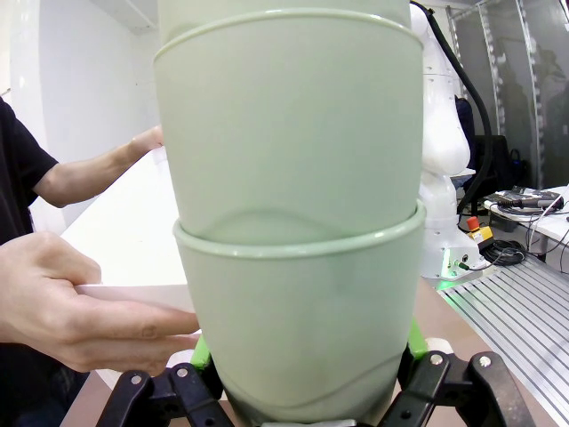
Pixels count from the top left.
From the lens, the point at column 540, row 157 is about two hundred fifty-three centimetres away.
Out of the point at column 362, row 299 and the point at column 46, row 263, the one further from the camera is the point at column 46, row 263.
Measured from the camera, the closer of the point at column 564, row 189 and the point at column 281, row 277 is the point at column 281, row 277.
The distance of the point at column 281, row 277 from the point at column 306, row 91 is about four centimetres.
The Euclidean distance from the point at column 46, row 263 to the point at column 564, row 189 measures one hundred seventy-two centimetres.
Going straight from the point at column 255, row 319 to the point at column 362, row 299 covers three centimetres.
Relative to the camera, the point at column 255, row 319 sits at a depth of eight centimetres.
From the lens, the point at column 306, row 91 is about six centimetres away.
